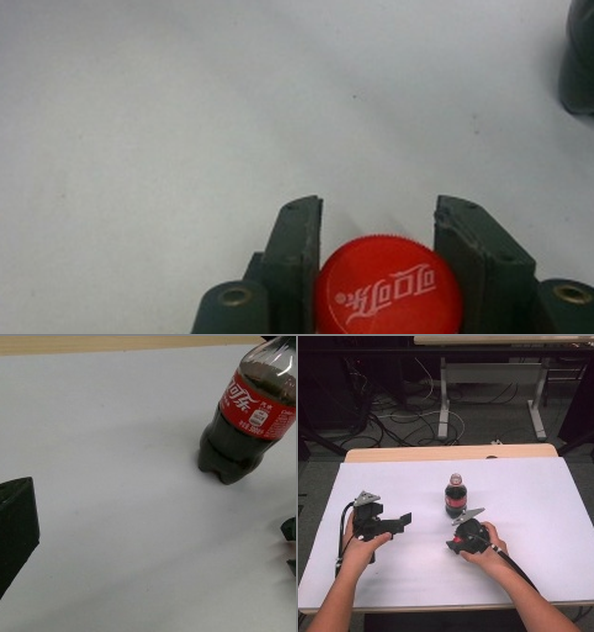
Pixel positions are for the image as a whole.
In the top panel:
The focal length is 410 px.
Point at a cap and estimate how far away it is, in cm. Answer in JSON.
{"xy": [385, 307], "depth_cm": 7.9}
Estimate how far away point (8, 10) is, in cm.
16.9
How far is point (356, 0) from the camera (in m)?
0.156
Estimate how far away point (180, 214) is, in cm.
12.7
